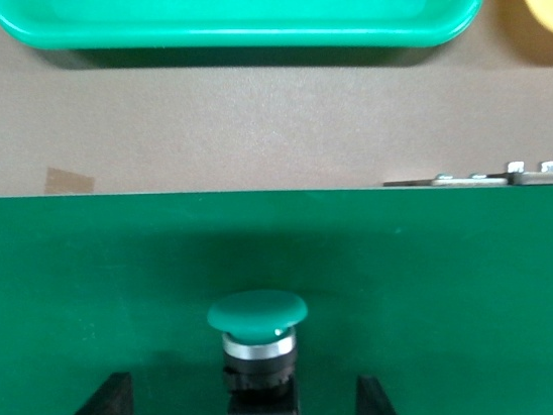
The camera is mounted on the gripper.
> What's the left-right and up-down distance between where the gripper is pointing and the green-capped button (cm)?
0.4 centimetres to the right, then 3.5 centimetres up
> Looking at the image, is the green tray seen at (x=45, y=24) situated on the gripper's left or right?
left
> In the wrist cam, what up/down offset separates the end effector's pointing axis from the green tray seen at (x=45, y=24) (cm)?
17.0 centimetres up
